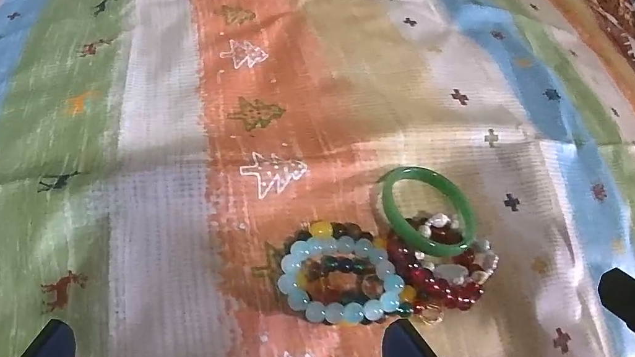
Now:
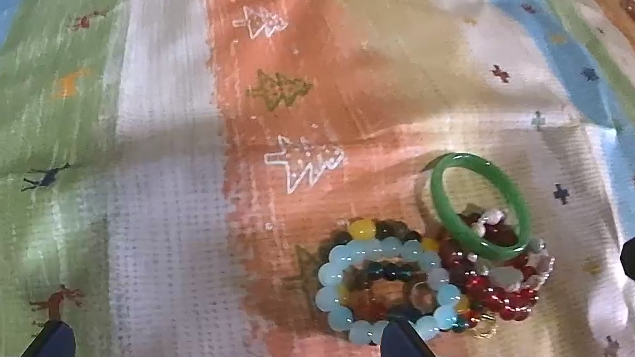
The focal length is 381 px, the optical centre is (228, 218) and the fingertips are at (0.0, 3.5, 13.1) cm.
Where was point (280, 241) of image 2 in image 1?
[251, 238]
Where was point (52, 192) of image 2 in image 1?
[64, 193]
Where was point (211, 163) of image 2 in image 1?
[196, 173]
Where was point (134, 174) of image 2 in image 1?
[133, 180]
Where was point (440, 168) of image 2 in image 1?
[392, 180]
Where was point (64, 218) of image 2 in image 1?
[74, 215]
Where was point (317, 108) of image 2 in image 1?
[287, 129]
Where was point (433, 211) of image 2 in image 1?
[384, 216]
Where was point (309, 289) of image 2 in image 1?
[274, 277]
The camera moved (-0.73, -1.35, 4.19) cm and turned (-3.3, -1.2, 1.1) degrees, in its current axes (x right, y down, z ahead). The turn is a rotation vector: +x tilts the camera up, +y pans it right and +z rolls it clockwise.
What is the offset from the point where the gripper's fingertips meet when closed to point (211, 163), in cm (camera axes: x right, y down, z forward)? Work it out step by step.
In image 1: (196, 173)
Lens distortion: small
Without the rotation = (196, 173) rotated by (3.3, 1.2, -1.1) degrees = (203, 151)
Parallax in y = 151 − 163 = -12 px
Pixels from centre = 151 − 218 = -67 px
Depth = (focal length × move down − pixels from centre × move ahead) ÷ parallax = (381 × (-1.35) − (-67) × 4.19) ÷ (-12) = (-514.35 − (-280.73)) ÷ (-12) = -233.62 ÷ (-12) = 19.5 cm
Right of the camera = (x − centre x) × depth ÷ focal length = (211 − 228) × 19.5 ÷ 381 = -0.9 cm
Down from the camera = (y − centre y) × depth ÷ focal length = (163 − 218) × 19.5 ÷ 381 = -2.8 cm
Offset = (right, down, depth) − fingertips = (-0.9, -2.8, 19.5) − (0.0, 3.5, 13.1) = (-0.9, -6.3, 6.4) cm
Is that point where the fingertips would close? no
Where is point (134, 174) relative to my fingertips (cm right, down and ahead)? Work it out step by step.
In image 1: (133, 180)
Lens distortion: too large to triangulate
Estimated depth ≈ 19.6 cm
Right of the camera = (x − centre x) × depth ÷ focal length = (134 − 228) × 19.6 ÷ 381 = -4.8 cm
Down from the camera = (y − centre y) × depth ÷ focal length = (174 − 218) × 19.6 ÷ 381 = -2.3 cm
Offset = (right, down, depth) − fingertips = (-4.8, -2.3, 19.6) − (0.0, 3.5, 13.1) = (-4.8, -5.8, 6.5) cm
Is that point where the fingertips would close? no
